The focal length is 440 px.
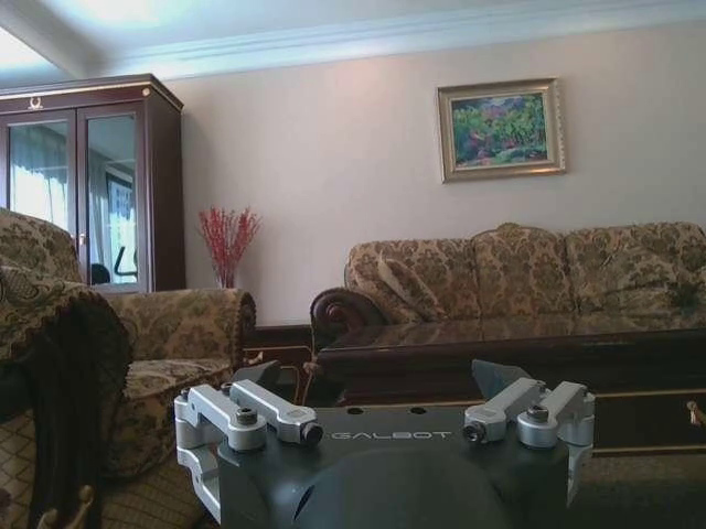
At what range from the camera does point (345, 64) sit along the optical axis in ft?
9.421

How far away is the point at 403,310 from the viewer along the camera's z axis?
1951 mm

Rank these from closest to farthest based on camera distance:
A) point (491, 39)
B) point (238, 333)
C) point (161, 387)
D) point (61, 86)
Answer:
point (161, 387), point (238, 333), point (61, 86), point (491, 39)

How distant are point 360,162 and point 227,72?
1119 millimetres

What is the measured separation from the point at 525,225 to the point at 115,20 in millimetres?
2839

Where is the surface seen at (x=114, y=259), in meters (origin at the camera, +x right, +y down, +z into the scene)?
(-1.408, -0.069, 2.534)

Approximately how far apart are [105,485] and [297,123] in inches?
98.57

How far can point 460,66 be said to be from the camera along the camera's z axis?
2.802 metres

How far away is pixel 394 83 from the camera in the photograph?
2.832m

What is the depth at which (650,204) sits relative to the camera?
2.623 meters

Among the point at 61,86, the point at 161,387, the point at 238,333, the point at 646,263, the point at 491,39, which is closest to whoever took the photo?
the point at 161,387

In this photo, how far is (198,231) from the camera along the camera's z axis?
2.854 meters

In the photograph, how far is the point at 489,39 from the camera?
279.7cm

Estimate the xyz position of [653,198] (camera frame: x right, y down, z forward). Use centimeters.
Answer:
(182.7, -44.2, 262.5)

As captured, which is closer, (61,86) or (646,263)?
(646,263)

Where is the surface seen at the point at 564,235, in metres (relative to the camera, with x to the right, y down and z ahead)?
(1.191, -0.204, 2.453)

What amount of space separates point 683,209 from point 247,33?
2.976m

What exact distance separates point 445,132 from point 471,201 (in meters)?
0.471

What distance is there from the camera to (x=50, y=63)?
270.0 centimetres

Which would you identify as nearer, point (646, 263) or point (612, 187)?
point (646, 263)

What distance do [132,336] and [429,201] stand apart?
193.2cm

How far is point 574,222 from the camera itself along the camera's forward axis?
265.7 centimetres

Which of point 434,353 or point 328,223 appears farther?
point 328,223
